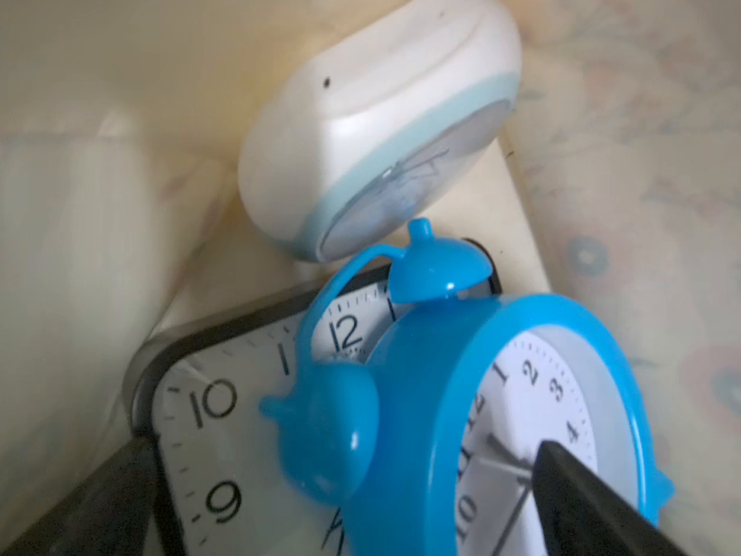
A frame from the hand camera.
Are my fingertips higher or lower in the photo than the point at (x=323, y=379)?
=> lower
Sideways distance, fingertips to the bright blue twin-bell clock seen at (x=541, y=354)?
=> 6.7 cm right
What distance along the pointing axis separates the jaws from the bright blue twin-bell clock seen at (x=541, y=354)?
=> 4.4 cm
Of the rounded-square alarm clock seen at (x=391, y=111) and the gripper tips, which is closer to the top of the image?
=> the rounded-square alarm clock seen at (x=391, y=111)
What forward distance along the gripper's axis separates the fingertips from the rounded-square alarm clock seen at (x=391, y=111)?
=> 2.4 cm
